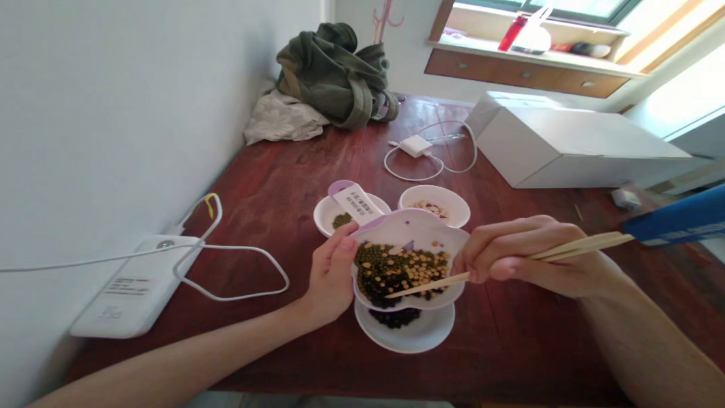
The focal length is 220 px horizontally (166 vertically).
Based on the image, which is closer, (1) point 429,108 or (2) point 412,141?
(2) point 412,141

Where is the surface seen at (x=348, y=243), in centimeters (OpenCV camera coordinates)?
(-1.3, 4.9, 20.6)

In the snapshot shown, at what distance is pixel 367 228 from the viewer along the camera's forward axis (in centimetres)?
21.9

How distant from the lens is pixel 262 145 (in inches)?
19.73

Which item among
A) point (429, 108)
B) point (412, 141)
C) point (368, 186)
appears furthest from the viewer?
point (429, 108)

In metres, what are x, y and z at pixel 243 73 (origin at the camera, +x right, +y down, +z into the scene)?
(-0.250, -0.363, 0.458)

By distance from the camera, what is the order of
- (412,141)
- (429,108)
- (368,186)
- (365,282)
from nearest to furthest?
(365,282) → (368,186) → (412,141) → (429,108)

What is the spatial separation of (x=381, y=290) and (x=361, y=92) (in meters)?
0.556

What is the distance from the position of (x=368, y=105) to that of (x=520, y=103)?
386 mm

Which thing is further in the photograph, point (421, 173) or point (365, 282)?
point (421, 173)

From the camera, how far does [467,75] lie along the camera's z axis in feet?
5.053

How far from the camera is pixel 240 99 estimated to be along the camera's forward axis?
1.517 feet

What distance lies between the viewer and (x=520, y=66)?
146.2 centimetres

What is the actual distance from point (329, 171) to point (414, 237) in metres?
0.281

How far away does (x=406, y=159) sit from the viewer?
20.84 inches

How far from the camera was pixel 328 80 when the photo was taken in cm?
55.1

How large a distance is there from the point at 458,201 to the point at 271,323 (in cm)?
34.6

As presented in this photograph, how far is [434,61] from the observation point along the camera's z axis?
1.460m

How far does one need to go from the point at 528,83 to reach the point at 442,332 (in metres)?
2.243

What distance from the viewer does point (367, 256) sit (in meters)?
0.252

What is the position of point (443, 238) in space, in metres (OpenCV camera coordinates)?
(0.099, 0.055, 0.263)

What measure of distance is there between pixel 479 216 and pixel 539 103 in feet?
1.524

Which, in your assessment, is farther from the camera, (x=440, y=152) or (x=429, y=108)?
(x=429, y=108)
